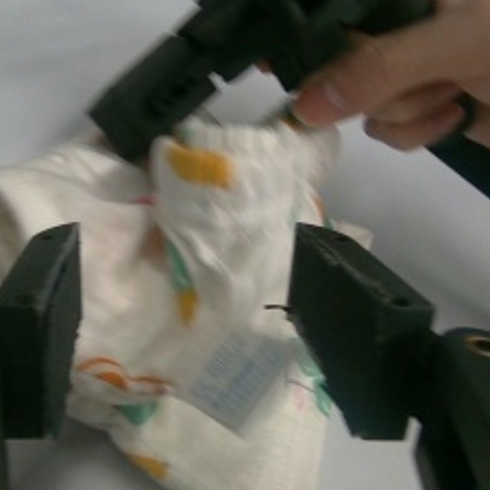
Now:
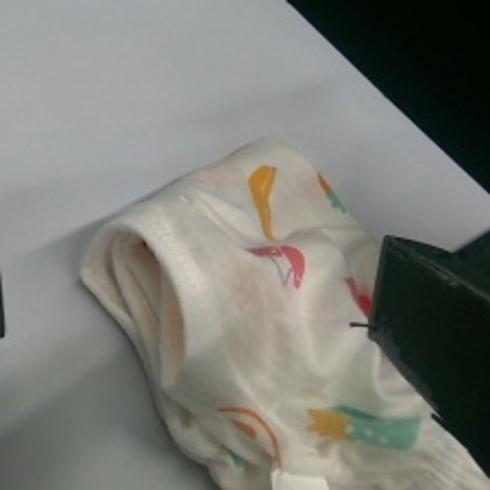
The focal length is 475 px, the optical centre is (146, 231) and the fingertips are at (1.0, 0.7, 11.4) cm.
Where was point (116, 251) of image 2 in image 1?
out of view
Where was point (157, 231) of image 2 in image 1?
[15, 179]
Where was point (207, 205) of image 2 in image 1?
[83, 163]
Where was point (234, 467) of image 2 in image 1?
[128, 426]
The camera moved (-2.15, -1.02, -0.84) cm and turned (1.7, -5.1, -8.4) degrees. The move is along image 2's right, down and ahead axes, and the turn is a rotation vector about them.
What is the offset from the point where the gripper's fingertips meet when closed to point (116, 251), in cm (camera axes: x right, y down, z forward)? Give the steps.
Same point in image 1: out of view, so can't triangulate
Estimated depth ≈ 14.5 cm
Right of the camera = (x − centre x) × depth / focal length = (116 − 146) × 14.5 / 475 = -0.9 cm
Down from the camera = (y − centre y) × depth / focal length = (251 − 231) × 14.5 / 475 = 0.6 cm
Offset = (right, down, depth) − fingertips = (-0.9, 0.6, 14.5) − (1.0, 0.7, 11.4) = (-1.9, -0.1, 3.1) cm
Would the fingertips close on that exact spot? no
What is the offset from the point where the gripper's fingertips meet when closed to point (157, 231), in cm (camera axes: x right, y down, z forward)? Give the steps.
Same point in image 1: (15, 179)
Lens distortion: small
Without the rotation = (15, 179) rotated by (-1.7, 5.1, 8.4) degrees = (67, 179)
Parallax in x = 67 − 157 = -90 px
Pixels from centre = 67 − 146 = -79 px
Depth = (focal length × move right − pixels from centre × move ahead) / parallax = (475 × (-2.15) − (-79) × (-0.84)) / (-90) = (-1021.25 − 66.36) / (-90) = -1087.61 / (-90) = 12.1 cm
Right of the camera = (x − centre x) × depth / focal length = (157 − 146) × 12.1 / 475 = 0.3 cm
Down from the camera = (y − centre y) × depth / focal length = (231 − 231) × 12.1 / 475 = 0.0 cm
Offset = (right, down, depth) − fingertips = (0.3, 0.0, 12.1) − (1.0, 0.7, 11.4) = (-0.7, -0.7, 0.7) cm
Would the fingertips close on that exact spot? maybe
